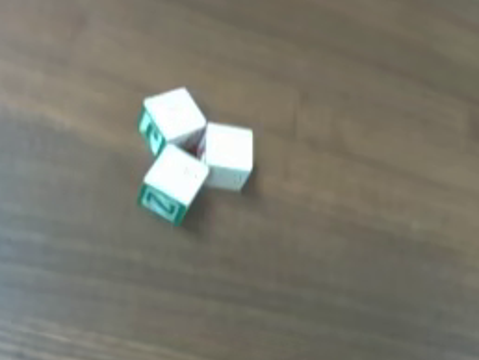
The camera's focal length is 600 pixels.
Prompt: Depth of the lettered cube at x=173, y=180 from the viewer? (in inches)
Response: It's 13.9 inches away.

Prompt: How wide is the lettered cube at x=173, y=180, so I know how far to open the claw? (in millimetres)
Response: About 29 millimetres, judging by the image.

